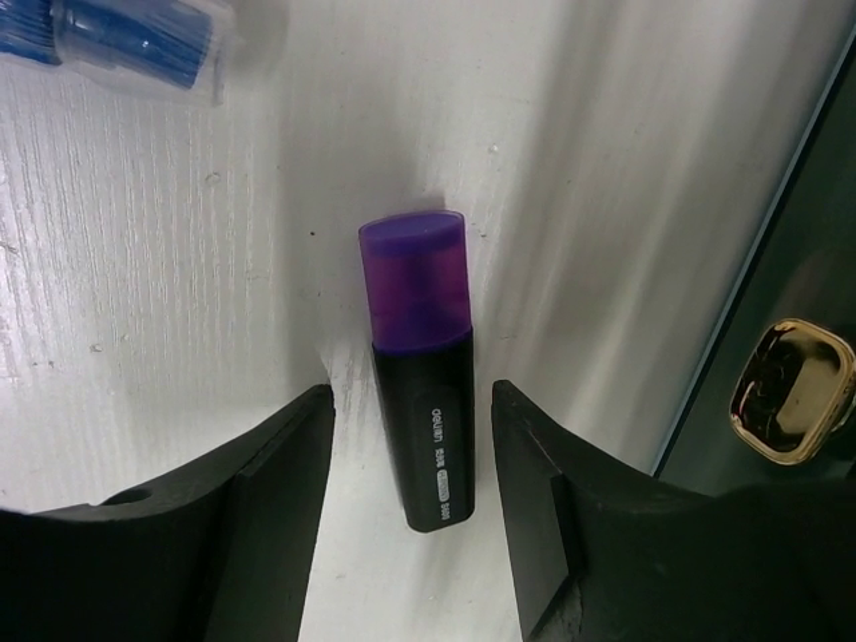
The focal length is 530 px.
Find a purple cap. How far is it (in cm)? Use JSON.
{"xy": [415, 253], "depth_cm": 12.5}
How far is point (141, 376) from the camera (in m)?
0.133
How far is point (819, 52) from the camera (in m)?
0.149
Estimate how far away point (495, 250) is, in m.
0.147
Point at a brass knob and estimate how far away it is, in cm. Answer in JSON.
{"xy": [795, 397], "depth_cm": 14.2}
